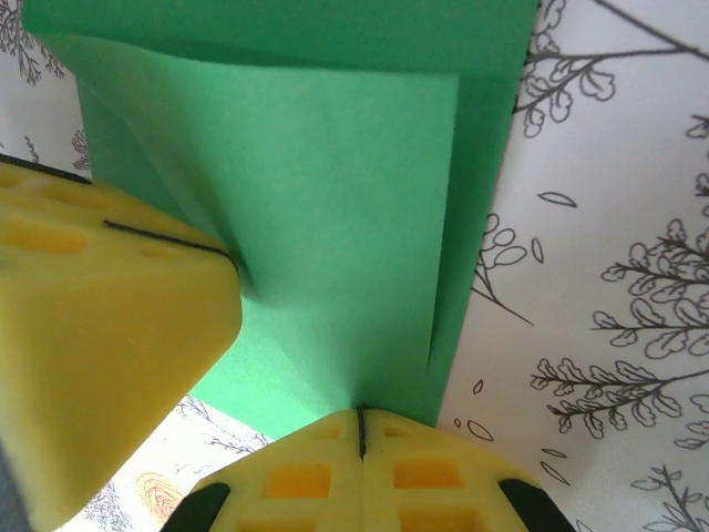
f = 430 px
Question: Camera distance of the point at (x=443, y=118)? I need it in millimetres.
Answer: 62 mm

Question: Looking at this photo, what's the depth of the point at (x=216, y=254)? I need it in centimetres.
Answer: 7.4 cm

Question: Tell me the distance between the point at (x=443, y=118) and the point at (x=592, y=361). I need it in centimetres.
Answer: 4.3 cm

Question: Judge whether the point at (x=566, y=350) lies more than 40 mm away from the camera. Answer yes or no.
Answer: yes

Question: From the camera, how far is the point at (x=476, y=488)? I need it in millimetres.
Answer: 61 mm

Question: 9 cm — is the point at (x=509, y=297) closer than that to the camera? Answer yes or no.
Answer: yes

